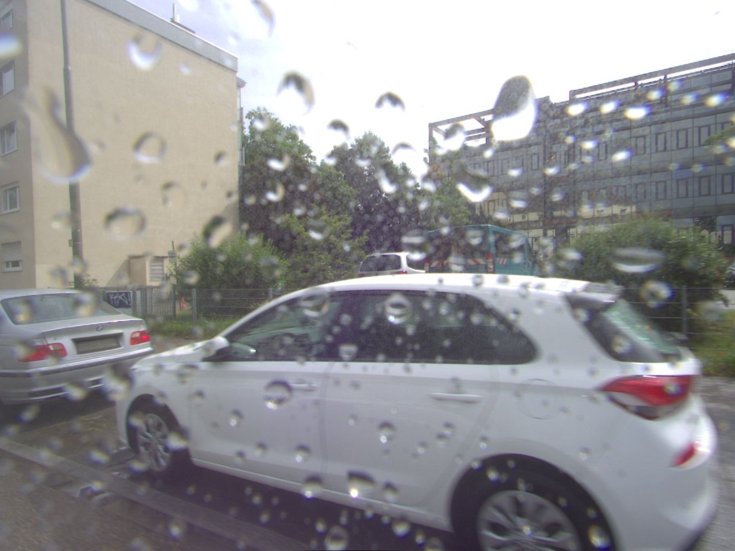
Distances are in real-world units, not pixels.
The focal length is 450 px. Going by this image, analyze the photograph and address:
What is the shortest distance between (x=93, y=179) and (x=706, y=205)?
42803 mm

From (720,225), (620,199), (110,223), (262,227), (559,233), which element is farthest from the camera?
(559,233)

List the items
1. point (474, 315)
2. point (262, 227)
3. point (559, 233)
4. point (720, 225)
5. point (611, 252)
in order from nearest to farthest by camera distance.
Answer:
1. point (474, 315)
2. point (611, 252)
3. point (262, 227)
4. point (720, 225)
5. point (559, 233)

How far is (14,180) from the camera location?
2144 cm

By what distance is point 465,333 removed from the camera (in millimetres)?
2315

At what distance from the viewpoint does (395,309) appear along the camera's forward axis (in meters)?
2.71

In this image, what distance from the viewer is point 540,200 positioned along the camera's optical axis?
43.2 metres

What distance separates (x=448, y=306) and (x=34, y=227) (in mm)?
23985

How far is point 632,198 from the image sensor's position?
39.2 meters

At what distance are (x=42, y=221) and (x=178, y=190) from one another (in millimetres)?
7610

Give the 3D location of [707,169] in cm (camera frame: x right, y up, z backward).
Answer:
(2658, 799, -3662)

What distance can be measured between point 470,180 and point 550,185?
36343 mm

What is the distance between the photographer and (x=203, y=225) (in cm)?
2803

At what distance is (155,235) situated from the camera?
994 inches

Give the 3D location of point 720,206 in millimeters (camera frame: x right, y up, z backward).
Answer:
(27200, 5094, -35996)

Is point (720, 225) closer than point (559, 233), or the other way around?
point (720, 225)

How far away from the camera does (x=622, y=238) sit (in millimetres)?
8037

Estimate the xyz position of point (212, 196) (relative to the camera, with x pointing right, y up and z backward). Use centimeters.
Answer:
(-998, 490, -2869)

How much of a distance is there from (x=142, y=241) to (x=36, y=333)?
22152 millimetres

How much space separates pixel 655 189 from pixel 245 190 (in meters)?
33.0

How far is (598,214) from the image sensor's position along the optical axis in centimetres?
4063

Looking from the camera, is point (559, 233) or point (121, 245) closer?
point (121, 245)
